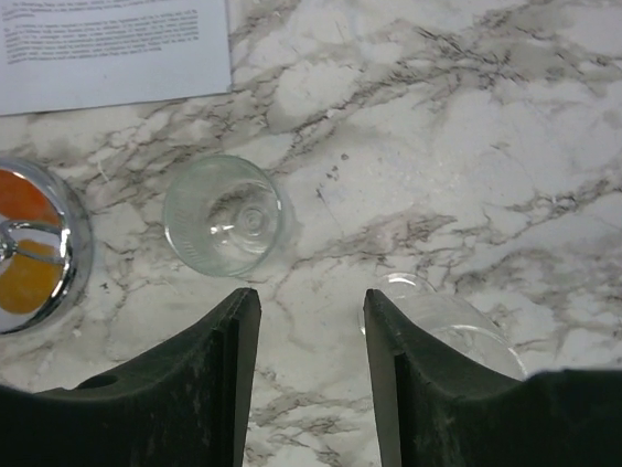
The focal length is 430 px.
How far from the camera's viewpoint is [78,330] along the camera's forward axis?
36.4cm

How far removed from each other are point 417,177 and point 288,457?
0.25 meters

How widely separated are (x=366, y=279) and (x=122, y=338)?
20.8cm

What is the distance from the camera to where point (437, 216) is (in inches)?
13.47

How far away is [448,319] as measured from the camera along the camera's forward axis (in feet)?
1.12

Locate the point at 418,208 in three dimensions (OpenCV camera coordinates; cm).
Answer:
(8.6, -2.0, 34.3)

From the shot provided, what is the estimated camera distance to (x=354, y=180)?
1.139 feet

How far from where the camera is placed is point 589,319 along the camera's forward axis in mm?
333

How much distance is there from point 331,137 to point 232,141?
0.08m

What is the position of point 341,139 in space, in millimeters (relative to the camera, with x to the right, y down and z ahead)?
(25, -75, 348)

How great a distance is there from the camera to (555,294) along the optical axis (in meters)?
0.34

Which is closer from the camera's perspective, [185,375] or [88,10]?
[185,375]

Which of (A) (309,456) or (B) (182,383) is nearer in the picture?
(B) (182,383)

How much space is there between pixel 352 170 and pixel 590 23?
0.723ft

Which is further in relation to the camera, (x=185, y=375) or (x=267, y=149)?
(x=267, y=149)

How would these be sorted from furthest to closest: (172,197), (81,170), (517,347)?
(81,170), (517,347), (172,197)

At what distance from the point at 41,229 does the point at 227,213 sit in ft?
0.48

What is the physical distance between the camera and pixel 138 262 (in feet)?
1.18

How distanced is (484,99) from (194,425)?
0.34 m

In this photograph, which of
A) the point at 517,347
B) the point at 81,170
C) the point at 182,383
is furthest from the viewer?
the point at 81,170

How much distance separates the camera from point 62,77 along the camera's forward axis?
36.2cm

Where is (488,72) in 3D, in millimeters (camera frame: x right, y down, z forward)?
(141, -128, 339)

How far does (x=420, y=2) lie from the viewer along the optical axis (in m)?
0.34
